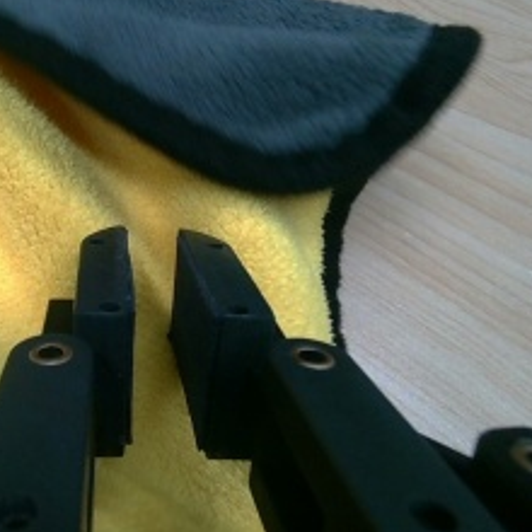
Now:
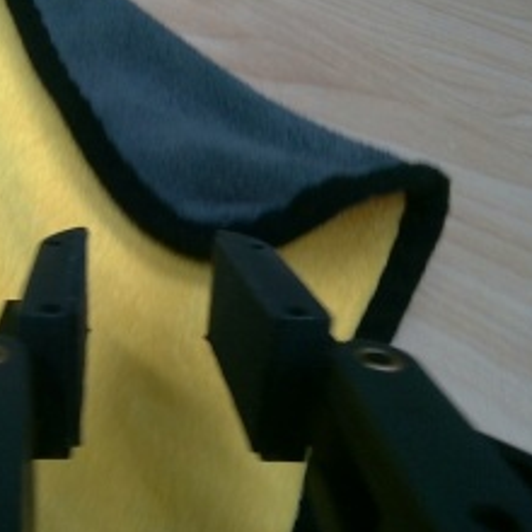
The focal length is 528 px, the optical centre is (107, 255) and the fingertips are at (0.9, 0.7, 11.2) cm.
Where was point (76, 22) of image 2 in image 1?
out of view
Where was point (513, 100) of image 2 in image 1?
[523, 45]
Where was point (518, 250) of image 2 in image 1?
[516, 204]
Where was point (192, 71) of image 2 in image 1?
out of view
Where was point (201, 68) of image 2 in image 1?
out of view
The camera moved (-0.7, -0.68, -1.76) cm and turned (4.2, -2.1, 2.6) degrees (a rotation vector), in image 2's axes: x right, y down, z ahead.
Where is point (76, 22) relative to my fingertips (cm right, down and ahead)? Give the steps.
In image 1: out of view, so can't triangulate
Estimated depth ≈ 18.7 cm
Right of the camera = (x − centre x) × depth ÷ focal length = (76 − 107) × 18.7 ÷ 528 = -1.1 cm
Down from the camera = (y − centre y) × depth ÷ focal length = (22 − 255) × 18.7 ÷ 528 = -8.3 cm
From the fingertips = (right, down, depth) − fingertips = (-1.1, -8.3, 18.7) − (0.9, 0.7, 11.2) = (-2.0, -9.0, 7.5) cm
Would the fingertips close on that exact spot? no
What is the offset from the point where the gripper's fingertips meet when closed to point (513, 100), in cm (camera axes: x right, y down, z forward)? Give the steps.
In image 1: (523, 45)
Lens distortion: small
Corrected for the turn = (523, 45) rotated by (-4.2, 2.1, -2.6) degrees = (534, 64)
Shift in y = 64 − 100 = -36 px
Pixels from centre = 64 − 255 = -191 px
Depth = (focal length × move down − pixels from centre × move ahead) ÷ shift = (528 × (-0.68) − (-191) × (-1.76)) ÷ (-36) = (-359.04 − 336.16) ÷ (-36) = -695.2 ÷ (-36) = 19.3 cm
Right of the camera ≈ 15.0 cm
Down from the camera ≈ -5.8 cm
From the fingertips = (right, down, depth) − fingertips = (15.0, -5.8, 19.3) − (0.9, 0.7, 11.2) = (14.1, -6.5, 8.1) cm
Would the fingertips close on that exact spot? no
